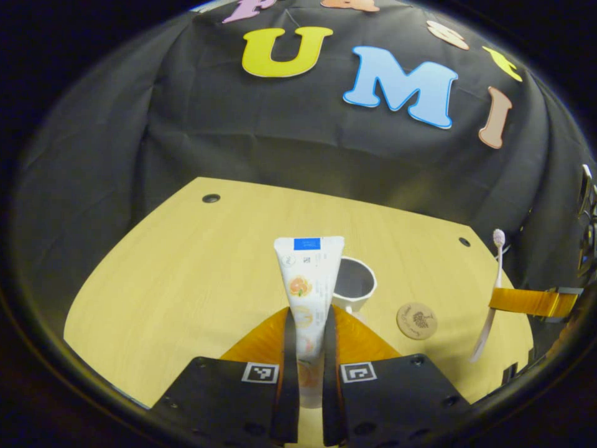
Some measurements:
estimated depth of pixel column 474, row 265: 45.7 cm
more distant: pixel column 341, row 164 or pixel column 300, row 254: pixel column 341, row 164
pixel column 377, row 145 distance to camera: 56.4 cm
closer: pixel column 224, row 293 or pixel column 375, row 251: pixel column 224, row 293
pixel column 424, row 270 depth from viewpoint: 42.6 cm
